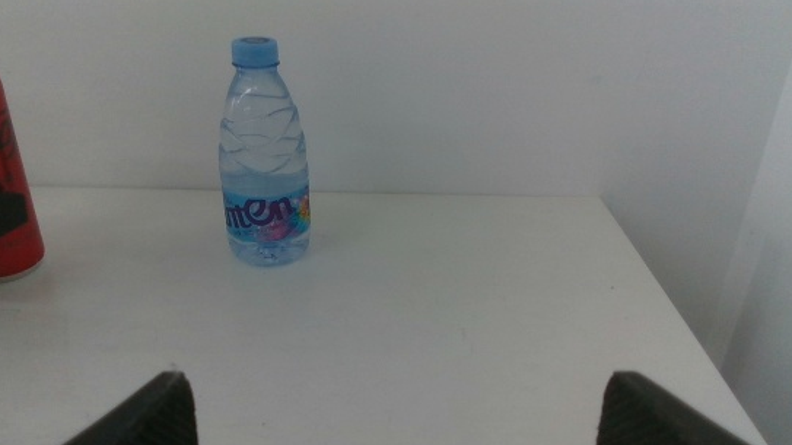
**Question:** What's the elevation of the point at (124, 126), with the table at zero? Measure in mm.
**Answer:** 63 mm.

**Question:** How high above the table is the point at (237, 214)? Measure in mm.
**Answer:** 45 mm.

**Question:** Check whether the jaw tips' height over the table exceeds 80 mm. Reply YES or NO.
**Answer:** YES.

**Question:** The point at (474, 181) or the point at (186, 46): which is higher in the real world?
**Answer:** The point at (186, 46).

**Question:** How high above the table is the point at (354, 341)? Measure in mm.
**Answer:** 0 mm.

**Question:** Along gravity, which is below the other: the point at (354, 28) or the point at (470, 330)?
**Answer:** The point at (470, 330).

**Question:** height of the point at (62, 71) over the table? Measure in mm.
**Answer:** 114 mm.

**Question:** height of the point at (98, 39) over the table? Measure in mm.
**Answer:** 144 mm.

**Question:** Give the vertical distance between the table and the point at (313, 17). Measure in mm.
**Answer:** 167 mm.

